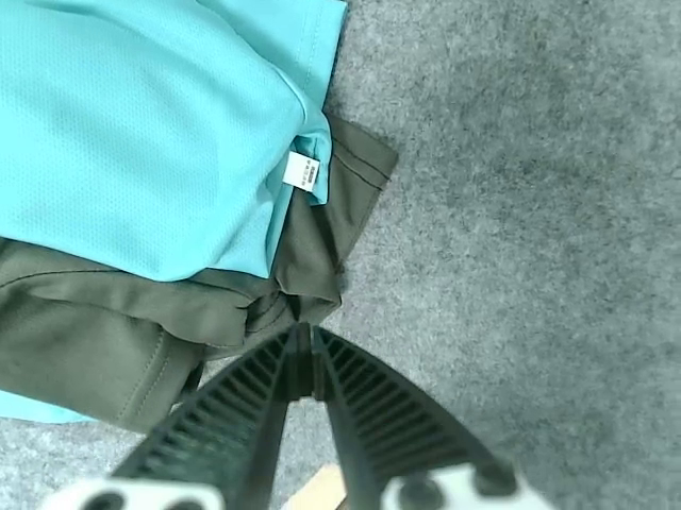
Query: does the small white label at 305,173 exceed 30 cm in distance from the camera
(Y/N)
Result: N.
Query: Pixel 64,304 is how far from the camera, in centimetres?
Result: Approx. 17.8 cm.
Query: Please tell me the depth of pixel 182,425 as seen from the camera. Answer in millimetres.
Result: Approx. 91 mm.
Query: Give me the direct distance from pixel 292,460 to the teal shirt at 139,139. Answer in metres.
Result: Approx. 0.164 m.
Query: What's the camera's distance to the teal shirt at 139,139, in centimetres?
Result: Approx. 16.9 cm.
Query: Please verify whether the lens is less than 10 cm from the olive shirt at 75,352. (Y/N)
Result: N.
